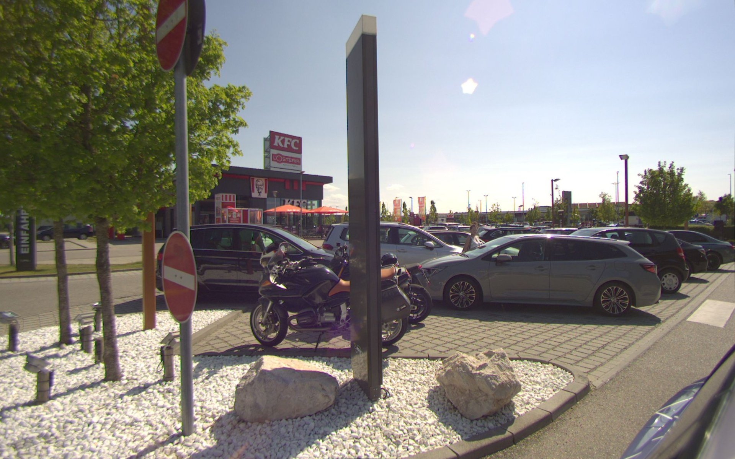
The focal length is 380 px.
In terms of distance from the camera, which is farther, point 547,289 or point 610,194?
point 610,194

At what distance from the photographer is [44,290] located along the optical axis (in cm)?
917

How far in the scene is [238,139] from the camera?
3672 mm

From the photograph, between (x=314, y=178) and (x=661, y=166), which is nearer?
(x=661, y=166)

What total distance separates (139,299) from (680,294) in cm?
1235

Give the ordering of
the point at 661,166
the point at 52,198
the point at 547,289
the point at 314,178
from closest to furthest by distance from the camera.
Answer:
the point at 52,198 < the point at 547,289 < the point at 661,166 < the point at 314,178

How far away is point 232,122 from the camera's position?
350cm

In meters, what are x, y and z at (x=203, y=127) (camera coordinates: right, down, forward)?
(-1.49, -0.88, 3.55)

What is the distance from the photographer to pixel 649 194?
22648mm

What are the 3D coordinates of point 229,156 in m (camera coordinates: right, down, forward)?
(-1.34, -0.67, 3.82)

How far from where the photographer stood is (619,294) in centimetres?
680

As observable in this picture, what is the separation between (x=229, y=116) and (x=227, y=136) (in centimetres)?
36

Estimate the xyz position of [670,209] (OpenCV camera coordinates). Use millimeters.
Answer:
(18121, -914, 22382)

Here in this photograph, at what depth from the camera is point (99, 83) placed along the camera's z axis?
8.43 feet

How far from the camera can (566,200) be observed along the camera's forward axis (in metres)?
45.1

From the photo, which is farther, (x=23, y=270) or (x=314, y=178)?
(x=314, y=178)

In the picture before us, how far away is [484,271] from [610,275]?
2.21 metres

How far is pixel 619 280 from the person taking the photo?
6.88 metres

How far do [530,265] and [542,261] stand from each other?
9.6 inches

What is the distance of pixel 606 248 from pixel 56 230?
8.73 metres

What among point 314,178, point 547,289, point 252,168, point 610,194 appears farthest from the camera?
point 610,194

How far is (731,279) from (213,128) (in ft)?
49.7

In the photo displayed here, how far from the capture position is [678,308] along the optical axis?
752 centimetres
